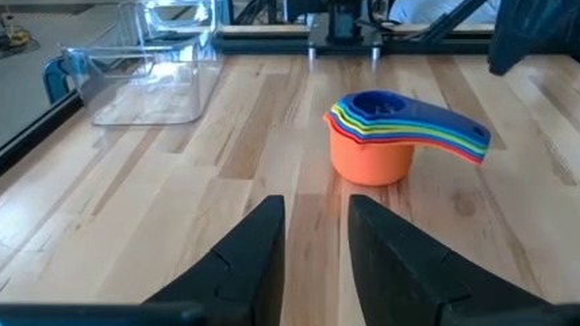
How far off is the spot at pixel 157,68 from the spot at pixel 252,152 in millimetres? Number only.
157
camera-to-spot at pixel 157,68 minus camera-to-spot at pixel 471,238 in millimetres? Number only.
155
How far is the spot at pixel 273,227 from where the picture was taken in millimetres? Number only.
85
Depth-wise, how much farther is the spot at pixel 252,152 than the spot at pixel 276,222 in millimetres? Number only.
401
